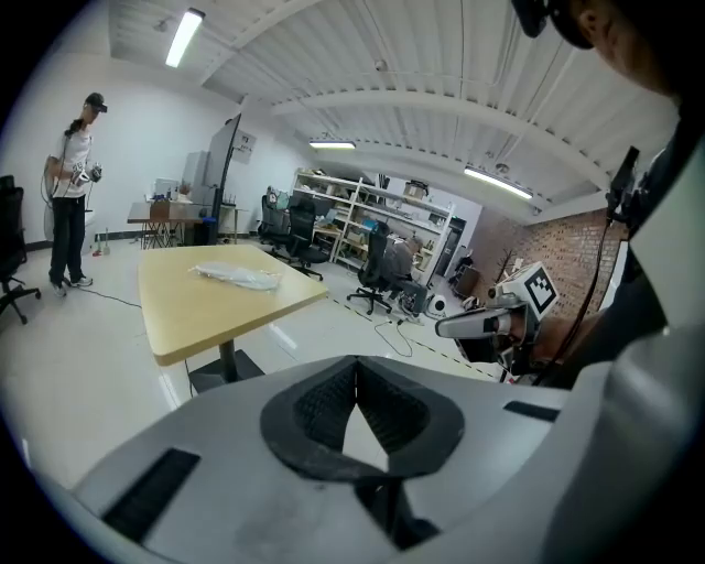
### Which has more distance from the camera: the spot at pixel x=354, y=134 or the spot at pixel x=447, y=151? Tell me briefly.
That's the spot at pixel x=354, y=134.

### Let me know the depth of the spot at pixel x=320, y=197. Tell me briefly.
Its depth is about 3.83 m.

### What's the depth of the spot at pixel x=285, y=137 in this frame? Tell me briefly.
It's about 3.12 m away.

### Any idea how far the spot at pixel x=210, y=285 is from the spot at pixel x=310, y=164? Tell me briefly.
5.04 m or so.

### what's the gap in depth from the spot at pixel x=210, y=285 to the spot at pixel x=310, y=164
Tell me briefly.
Estimated 3.79 m.

